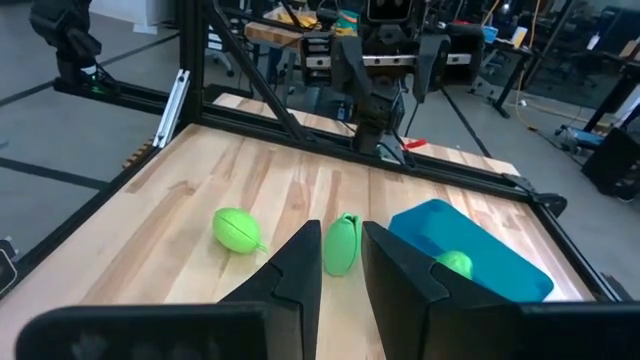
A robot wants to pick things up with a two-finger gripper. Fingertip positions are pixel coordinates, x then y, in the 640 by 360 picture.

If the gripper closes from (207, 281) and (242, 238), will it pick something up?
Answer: No

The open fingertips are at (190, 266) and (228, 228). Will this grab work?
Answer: No

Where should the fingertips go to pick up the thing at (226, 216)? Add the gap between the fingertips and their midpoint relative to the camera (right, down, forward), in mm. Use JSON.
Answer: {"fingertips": [[231, 258], [262, 229]], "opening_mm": 64, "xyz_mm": [-90, 79, 414]}

